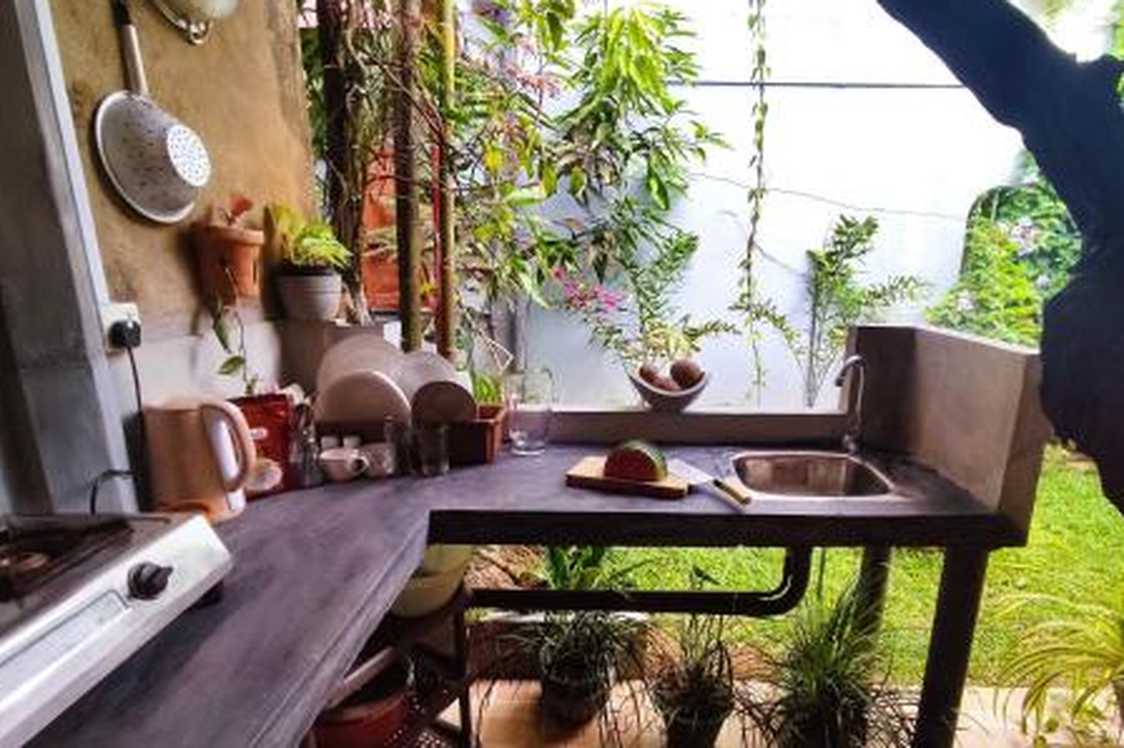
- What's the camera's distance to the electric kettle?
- Estimated at 1.37 m.
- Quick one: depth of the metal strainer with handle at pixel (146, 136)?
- 1.37 m from the camera.
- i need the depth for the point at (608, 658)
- Looks like 2.05 m.
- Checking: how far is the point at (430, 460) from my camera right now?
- It's roughly 1.72 m from the lens.
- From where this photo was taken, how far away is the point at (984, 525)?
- Close to 1.51 m.
